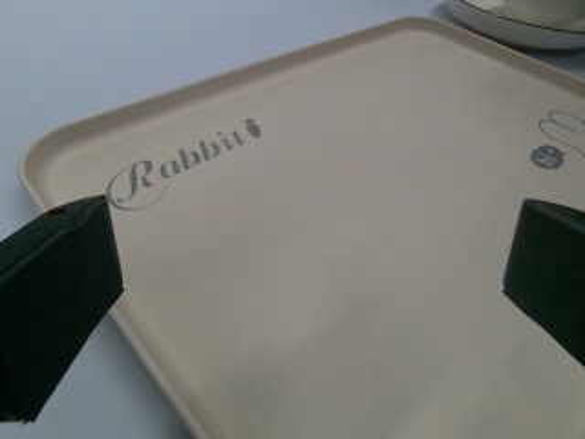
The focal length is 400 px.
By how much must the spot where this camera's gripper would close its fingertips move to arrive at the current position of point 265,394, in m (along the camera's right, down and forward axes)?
(-0.017, 0.059, 0.027)

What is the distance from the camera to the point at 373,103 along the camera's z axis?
0.28 metres

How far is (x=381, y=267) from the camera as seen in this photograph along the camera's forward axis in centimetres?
18.4

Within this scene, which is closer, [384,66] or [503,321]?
[503,321]

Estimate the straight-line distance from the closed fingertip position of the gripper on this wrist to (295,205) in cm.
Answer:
9.4

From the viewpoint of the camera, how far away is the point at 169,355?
5.68 inches

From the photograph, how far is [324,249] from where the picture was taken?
187 millimetres

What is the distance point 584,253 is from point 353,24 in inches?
14.52

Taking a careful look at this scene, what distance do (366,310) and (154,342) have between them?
0.281 feet

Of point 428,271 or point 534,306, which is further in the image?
point 428,271

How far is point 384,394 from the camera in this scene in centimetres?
14.4

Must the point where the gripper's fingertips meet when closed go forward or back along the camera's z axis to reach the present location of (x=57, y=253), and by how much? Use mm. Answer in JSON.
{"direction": "back", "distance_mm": 45}

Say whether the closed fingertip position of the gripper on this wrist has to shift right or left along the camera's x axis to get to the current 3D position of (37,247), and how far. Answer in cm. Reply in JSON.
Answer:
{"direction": "left", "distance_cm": 4.9}

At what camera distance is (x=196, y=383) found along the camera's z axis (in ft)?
0.46

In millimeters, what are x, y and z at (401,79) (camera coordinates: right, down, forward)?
(85, -110, 312)

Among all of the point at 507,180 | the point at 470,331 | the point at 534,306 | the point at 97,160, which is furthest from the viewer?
the point at 507,180

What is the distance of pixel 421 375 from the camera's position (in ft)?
0.49

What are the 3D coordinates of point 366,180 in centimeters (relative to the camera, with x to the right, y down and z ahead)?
(4.2, -2.2, 22.5)

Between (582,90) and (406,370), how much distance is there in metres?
0.30

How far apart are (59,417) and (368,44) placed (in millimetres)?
341

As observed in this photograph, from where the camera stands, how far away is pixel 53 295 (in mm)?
66

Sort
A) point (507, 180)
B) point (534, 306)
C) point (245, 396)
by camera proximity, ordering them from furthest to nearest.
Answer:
1. point (507, 180)
2. point (245, 396)
3. point (534, 306)

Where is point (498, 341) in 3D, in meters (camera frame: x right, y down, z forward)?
(0.085, 0.050, 0.165)

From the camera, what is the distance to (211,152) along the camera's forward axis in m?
0.23

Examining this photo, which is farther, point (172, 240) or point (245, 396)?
point (172, 240)

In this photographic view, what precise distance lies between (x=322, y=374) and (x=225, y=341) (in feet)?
0.13

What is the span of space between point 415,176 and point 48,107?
228 millimetres
